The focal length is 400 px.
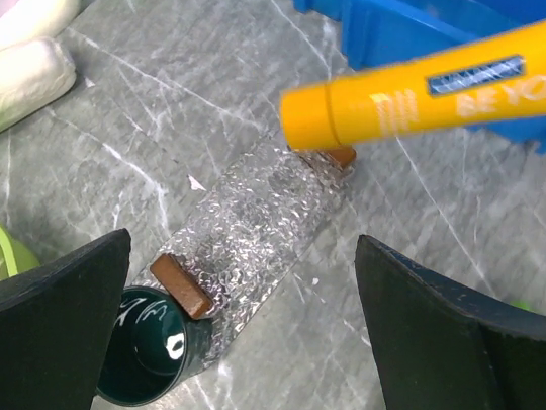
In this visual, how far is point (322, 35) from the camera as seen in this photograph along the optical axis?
0.452 metres

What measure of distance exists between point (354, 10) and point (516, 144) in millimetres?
209

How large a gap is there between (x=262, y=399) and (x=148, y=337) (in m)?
0.122

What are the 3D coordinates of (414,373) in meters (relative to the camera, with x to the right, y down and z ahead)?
(0.033, 0.040, 0.096)

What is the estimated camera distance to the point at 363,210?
399 millimetres

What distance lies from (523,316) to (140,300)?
329 mm

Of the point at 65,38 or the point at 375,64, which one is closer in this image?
the point at 375,64

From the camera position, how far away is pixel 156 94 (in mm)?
457

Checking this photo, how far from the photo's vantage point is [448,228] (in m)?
0.387

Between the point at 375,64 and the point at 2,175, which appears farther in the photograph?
the point at 2,175

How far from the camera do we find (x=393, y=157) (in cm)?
40.9

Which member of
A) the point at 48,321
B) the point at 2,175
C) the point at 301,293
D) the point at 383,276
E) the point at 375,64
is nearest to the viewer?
the point at 48,321

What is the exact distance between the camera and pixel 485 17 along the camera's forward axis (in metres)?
0.433

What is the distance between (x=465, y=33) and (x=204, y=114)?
0.874 feet

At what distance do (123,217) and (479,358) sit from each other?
408 mm

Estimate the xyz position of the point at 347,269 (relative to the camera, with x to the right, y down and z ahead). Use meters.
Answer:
(0.072, 0.062, 0.388)

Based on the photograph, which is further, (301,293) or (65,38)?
(65,38)

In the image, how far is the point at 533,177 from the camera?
0.390m

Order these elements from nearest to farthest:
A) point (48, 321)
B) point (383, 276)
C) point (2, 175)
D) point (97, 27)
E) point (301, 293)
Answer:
point (48, 321)
point (383, 276)
point (301, 293)
point (2, 175)
point (97, 27)

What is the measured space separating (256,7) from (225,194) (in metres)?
0.236

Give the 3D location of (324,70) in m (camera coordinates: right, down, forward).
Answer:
(0.057, -0.151, 0.442)

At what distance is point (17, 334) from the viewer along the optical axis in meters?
0.080

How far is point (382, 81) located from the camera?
157 mm
